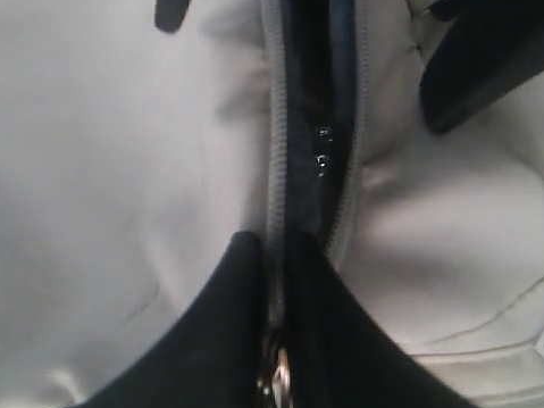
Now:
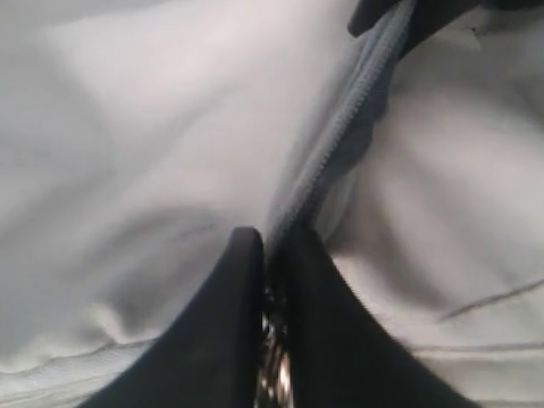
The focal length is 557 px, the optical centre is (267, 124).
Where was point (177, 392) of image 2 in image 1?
on the gripper
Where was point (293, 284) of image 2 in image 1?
on the gripper
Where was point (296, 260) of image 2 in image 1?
on the gripper
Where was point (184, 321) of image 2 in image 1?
on the gripper
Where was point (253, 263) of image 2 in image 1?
on the gripper
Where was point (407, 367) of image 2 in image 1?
on the gripper
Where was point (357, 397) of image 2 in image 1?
on the gripper
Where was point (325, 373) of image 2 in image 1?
on the gripper
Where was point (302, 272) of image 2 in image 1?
on the gripper
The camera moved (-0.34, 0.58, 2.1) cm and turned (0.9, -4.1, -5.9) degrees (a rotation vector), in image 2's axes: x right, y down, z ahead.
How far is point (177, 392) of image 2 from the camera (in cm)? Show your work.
Match in image 1: it moves with the camera, so can't triangulate
Estimated depth ≈ 6.4 cm
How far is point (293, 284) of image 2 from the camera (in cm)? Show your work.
Match in image 1: it moves with the camera, so can't triangulate
Estimated depth ≈ 9.6 cm
